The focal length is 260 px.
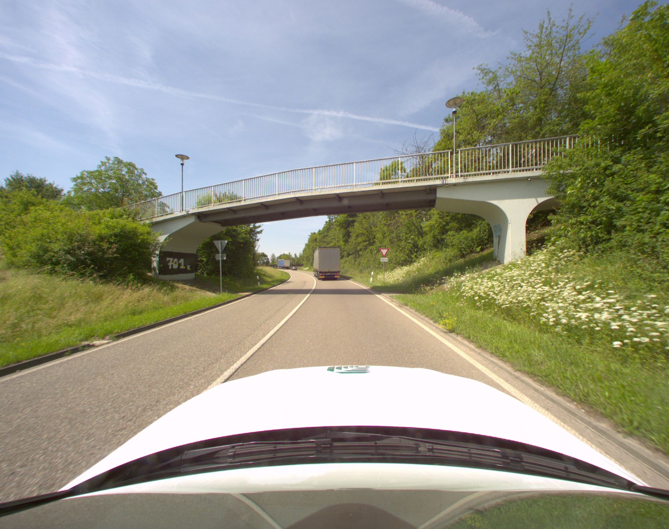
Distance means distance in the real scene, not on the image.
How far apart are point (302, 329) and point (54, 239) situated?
1242 centimetres

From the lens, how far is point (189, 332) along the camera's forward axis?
22.7 ft

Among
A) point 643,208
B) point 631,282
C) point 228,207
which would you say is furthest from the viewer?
point 228,207

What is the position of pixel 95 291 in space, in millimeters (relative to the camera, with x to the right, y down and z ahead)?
(-8680, 984, 9931)

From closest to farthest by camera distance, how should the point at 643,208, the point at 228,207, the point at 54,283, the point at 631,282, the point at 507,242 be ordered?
the point at 631,282
the point at 643,208
the point at 54,283
the point at 507,242
the point at 228,207

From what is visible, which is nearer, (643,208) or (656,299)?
(656,299)

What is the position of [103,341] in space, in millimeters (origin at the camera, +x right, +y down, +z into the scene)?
(-5376, 1767, 6338)

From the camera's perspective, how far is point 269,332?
20.7ft

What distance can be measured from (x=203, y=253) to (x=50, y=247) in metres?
11.9

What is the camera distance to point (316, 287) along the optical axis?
69.9 feet

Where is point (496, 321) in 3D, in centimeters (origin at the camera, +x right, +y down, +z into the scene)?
(390, 136, 614)

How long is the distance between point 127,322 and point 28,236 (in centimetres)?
873

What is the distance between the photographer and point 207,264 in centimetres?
2257

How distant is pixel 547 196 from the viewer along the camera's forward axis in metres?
10.6

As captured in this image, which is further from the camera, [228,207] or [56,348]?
[228,207]

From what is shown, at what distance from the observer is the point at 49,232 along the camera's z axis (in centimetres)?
1141

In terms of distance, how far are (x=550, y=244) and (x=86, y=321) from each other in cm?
1435

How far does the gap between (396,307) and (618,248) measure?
6.13m

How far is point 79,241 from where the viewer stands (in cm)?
1111

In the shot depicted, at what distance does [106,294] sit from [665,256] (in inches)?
618

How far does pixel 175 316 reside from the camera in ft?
29.2

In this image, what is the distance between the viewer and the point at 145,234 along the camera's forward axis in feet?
45.2

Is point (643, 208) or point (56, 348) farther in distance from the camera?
point (643, 208)
